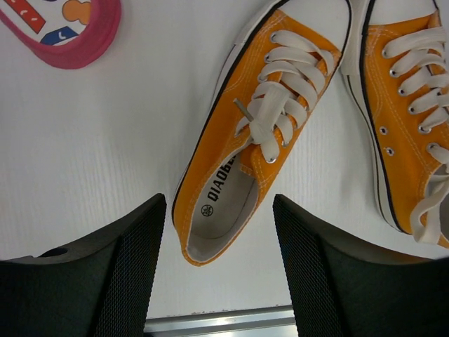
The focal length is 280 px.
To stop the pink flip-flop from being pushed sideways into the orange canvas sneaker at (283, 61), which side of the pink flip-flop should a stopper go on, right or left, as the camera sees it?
right

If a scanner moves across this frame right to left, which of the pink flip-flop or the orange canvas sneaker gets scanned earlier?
the orange canvas sneaker

